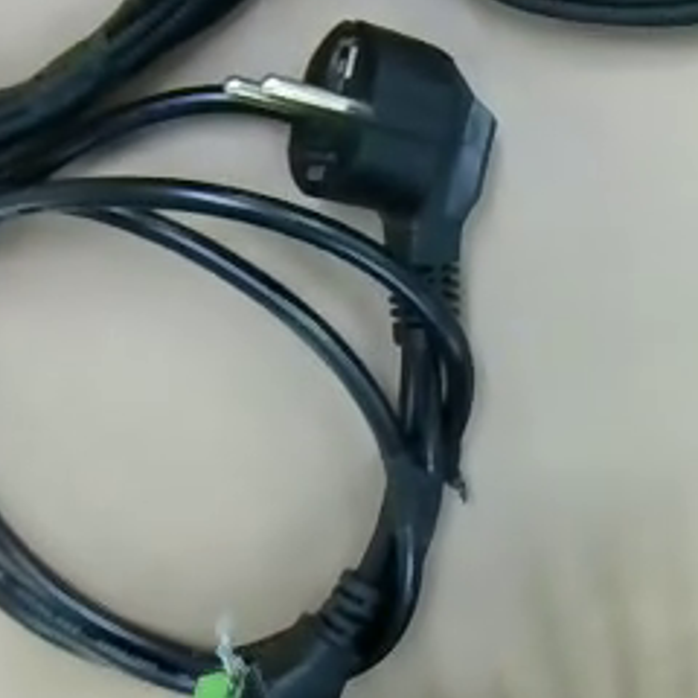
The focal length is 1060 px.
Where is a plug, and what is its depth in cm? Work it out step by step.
Location: (405, 152)
Edge pixels: (303, 117), (483, 177)
Apparent size = sqrt((483 - 303)^2 + (177 - 117)^2) = 190 px
Actual size: about 3.9 cm
Depth = focal length * actual size / apparent size = 1060 * 3.9 / 190 = 21.8 cm
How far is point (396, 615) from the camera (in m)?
0.250
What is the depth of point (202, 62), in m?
0.232
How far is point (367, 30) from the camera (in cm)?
20.1
